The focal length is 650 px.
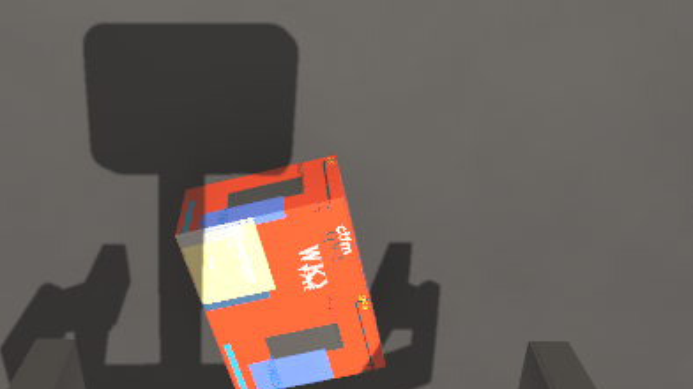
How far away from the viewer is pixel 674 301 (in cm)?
26.7

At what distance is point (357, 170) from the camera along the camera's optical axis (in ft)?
0.739

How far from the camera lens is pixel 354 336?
0.726 ft

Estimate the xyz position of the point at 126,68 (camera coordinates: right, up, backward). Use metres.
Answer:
(-0.070, 0.040, -0.199)

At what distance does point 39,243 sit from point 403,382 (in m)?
0.154

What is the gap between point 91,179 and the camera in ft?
0.710

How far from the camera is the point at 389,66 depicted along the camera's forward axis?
0.682 feet

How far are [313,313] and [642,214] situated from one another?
12.4 cm

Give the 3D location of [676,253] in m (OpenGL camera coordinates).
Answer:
(0.121, -0.021, -0.256)

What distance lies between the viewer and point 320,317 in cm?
21.6

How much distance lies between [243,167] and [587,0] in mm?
120

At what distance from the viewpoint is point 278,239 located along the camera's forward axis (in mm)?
200

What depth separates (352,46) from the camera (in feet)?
0.667
